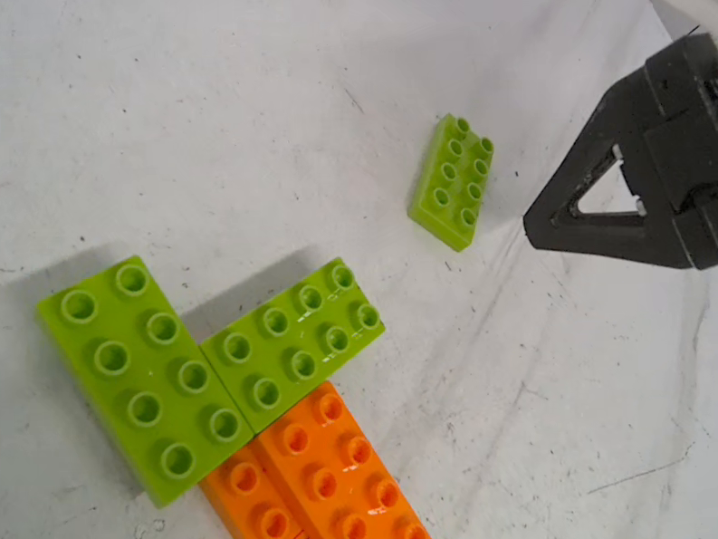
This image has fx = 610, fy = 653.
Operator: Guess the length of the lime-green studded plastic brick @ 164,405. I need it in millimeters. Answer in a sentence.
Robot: I'd guess 62 millimeters.
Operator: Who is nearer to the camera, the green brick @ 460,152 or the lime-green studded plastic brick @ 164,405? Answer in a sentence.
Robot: It's the lime-green studded plastic brick.
